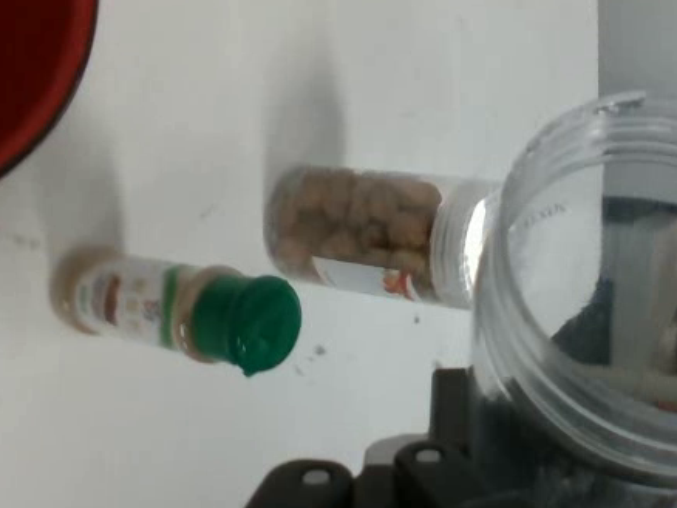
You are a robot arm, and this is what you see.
A grasp on the green cap seen at x=246, y=318 requires a jaw opening of about 3.8 cm.
As for the green cap seen at x=246, y=318 and the jar seen at x=390, y=233, the farther away is the jar.
The image puts the small green-capped spice bottle seen at x=215, y=314 at a depth of 33.6 cm.
A gripper closing on the small green-capped spice bottle seen at x=215, y=314 needs an opening of about 3.2 cm.
